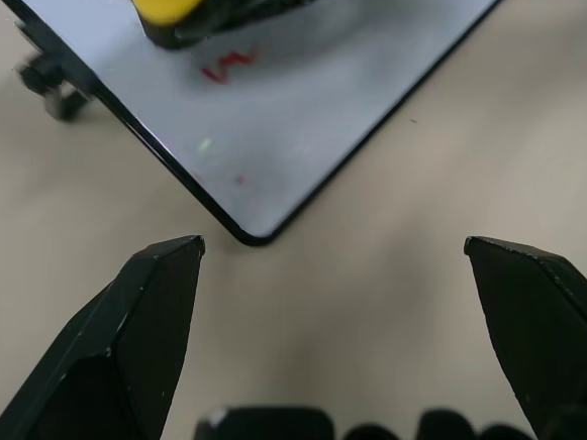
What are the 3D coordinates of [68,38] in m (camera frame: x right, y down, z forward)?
(-0.088, -0.071, 0.155)

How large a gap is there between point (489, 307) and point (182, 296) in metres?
0.071

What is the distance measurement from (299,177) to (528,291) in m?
0.118

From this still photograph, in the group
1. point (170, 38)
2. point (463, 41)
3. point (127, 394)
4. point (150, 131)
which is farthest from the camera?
point (463, 41)

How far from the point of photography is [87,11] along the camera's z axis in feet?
0.517

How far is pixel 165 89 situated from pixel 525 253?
146 mm

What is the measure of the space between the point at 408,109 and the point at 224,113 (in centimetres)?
9.4

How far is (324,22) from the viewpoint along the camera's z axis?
0.626ft

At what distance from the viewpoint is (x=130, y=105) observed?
160mm

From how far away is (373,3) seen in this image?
0.201m

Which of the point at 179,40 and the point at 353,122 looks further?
the point at 353,122

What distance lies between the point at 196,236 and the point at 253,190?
0.072 m

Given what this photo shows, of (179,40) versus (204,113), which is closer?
(179,40)

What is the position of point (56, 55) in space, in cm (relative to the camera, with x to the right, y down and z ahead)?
(-8.9, -6.2, 15.0)

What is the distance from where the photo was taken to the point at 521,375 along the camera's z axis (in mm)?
78

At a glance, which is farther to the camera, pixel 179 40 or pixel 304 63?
pixel 304 63

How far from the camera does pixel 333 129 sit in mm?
189

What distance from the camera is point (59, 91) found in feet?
0.603

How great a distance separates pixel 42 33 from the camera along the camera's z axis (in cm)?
15.0

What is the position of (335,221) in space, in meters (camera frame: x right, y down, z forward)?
(0.019, 0.001, 0.180)

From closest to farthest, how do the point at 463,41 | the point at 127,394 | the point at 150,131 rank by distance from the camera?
the point at 127,394, the point at 150,131, the point at 463,41

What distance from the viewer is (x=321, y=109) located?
7.39 inches
